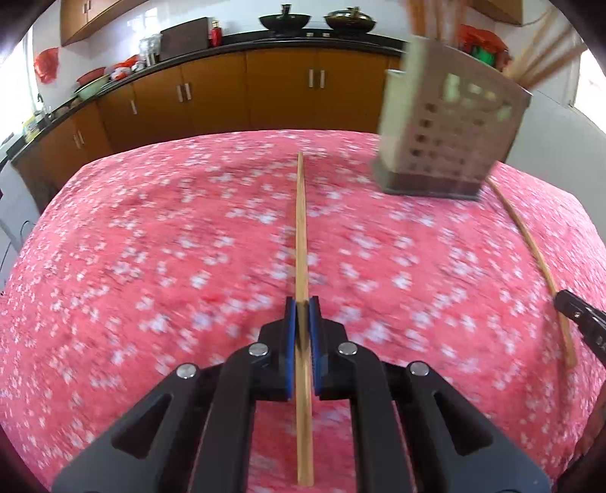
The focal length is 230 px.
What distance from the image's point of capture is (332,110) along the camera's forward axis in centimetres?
112.9

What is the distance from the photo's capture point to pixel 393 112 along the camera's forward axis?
0.509 feet

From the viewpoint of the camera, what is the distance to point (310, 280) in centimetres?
13.9

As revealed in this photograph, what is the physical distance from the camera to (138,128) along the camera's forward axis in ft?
3.67

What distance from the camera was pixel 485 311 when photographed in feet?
0.39

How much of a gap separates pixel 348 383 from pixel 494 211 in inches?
9.81

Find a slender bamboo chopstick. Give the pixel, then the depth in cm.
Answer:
[300,242], 14.3 cm

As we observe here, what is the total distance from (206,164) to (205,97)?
1.20m

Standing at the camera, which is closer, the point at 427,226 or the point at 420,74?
the point at 420,74

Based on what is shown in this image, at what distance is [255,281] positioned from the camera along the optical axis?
0.452ft

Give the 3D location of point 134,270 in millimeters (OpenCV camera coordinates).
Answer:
(-123, 17, 138)

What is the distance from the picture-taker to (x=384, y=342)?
0.372ft

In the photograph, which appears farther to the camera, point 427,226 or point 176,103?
point 176,103

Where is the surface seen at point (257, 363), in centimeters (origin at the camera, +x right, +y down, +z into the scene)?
(-1.5, 3.8, 7.0)

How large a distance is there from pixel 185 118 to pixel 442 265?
149.4 centimetres

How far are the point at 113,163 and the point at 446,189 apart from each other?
17.32 inches

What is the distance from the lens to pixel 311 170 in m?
0.21

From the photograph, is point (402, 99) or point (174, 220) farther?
point (174, 220)

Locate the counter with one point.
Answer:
[189,55]
